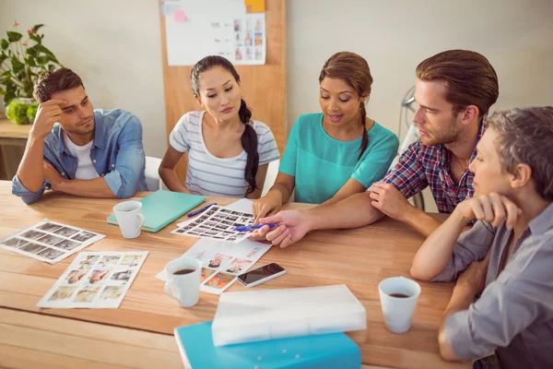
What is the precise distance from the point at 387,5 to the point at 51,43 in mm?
2451

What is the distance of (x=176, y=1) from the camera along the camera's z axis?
288cm

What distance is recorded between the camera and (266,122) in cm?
293

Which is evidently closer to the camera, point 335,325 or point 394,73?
point 335,325

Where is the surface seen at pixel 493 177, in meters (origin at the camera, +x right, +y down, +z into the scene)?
(0.46, -0.01, 0.93)

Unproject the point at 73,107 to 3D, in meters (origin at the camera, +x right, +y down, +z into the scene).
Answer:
(-0.80, -0.30, 1.70)

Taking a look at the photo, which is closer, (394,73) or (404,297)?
(404,297)

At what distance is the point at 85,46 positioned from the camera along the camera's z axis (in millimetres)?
3191

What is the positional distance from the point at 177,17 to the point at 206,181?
1.48 meters

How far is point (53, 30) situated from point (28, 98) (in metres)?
0.62

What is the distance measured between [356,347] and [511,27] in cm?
244

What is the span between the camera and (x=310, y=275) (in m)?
1.09

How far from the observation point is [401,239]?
4.20 ft

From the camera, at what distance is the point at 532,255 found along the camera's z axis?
805 mm

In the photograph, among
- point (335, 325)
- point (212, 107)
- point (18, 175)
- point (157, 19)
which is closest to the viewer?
point (335, 325)

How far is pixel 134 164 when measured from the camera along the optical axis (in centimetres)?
172

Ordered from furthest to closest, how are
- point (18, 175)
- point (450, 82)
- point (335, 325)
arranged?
point (18, 175)
point (450, 82)
point (335, 325)

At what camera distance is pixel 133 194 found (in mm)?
1669

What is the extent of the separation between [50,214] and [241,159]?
2.60 feet

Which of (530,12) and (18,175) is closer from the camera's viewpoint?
(18,175)

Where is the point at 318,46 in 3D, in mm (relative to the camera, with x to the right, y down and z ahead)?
(270, -886, 2779)

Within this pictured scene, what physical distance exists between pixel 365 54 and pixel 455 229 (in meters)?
1.94

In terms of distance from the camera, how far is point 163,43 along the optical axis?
2.98m
